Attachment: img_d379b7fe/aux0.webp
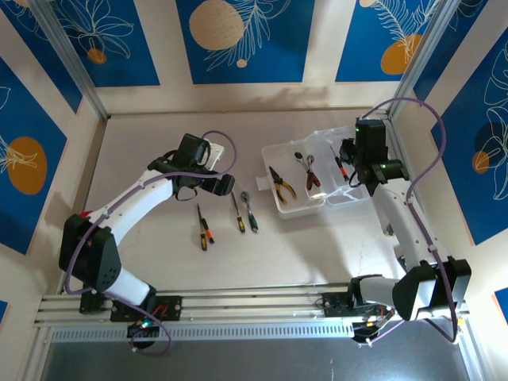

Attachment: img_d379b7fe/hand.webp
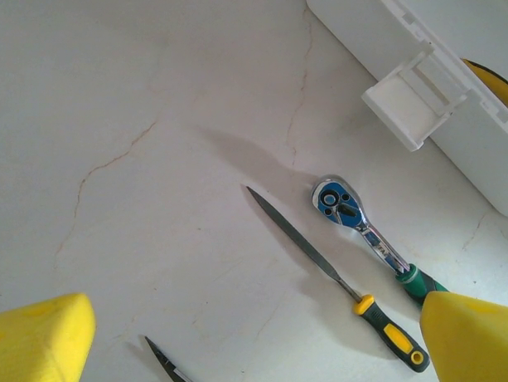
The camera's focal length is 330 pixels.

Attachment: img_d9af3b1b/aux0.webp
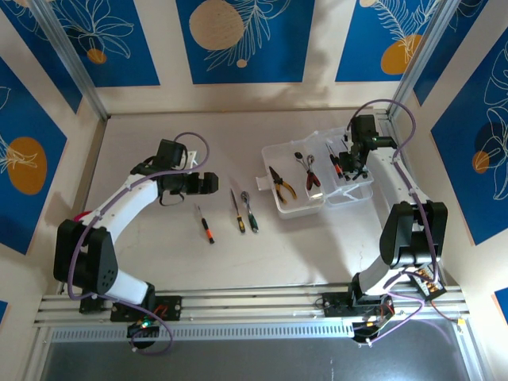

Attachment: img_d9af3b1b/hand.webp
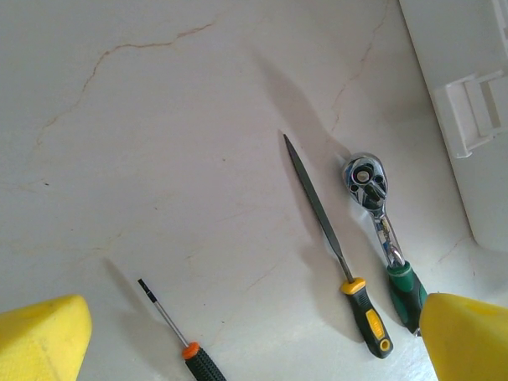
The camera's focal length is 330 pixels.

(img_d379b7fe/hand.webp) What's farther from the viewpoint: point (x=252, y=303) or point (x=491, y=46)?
point (x=491, y=46)

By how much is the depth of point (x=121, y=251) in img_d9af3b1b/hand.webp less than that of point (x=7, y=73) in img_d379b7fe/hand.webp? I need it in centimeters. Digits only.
5

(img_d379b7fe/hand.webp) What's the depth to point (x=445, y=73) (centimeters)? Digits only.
19

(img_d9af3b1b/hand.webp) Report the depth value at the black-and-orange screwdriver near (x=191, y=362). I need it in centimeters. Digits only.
19

